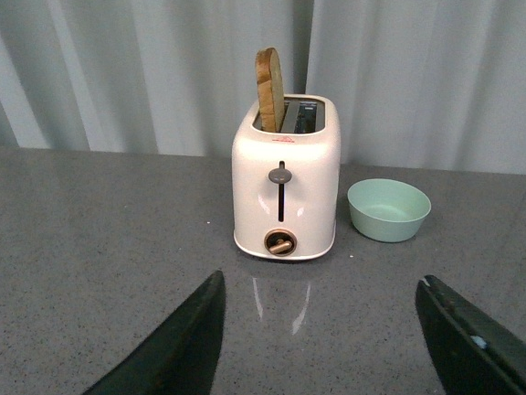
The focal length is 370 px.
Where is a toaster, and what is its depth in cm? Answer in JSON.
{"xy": [285, 171], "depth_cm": 37.3}
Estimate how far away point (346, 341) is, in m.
0.369
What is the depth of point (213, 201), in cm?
59.9
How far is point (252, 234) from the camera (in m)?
0.438
